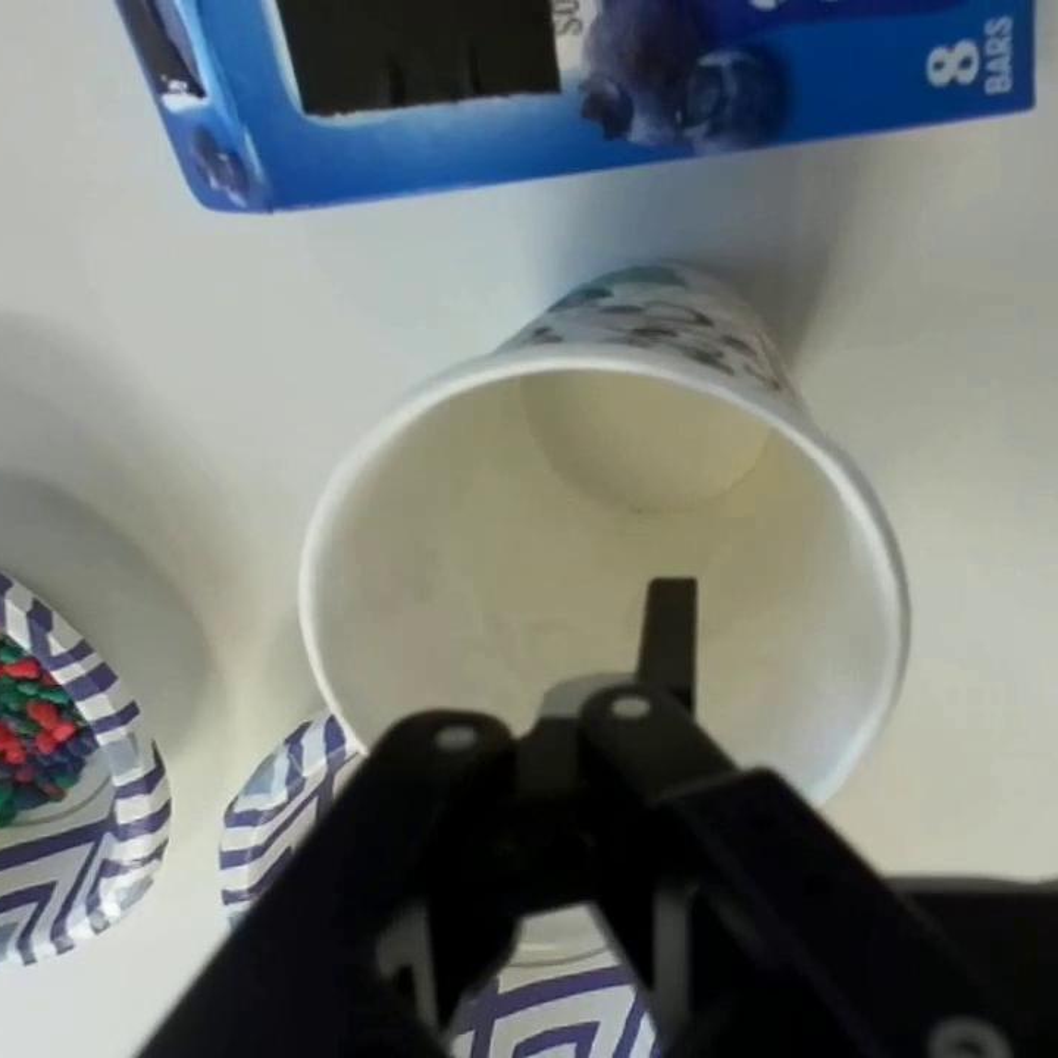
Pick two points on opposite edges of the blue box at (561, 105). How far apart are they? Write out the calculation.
True span ~ 16.1 cm
Endpoints: (159, 105), (1030, 105)
Apparent span = 1030 - 159 = 871 px
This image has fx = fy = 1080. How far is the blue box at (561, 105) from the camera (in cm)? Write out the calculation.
Distance = focal length * true span / apparent span = 1080 * 16.1 / 871 = 20.0 cm
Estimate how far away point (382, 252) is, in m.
0.247
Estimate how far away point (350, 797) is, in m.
0.106
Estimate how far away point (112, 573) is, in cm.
28.9
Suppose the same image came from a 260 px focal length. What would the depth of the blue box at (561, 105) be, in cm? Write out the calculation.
Distance = focal length * true span / apparent span = 260 * 16.1 / 871 = 4.8 cm
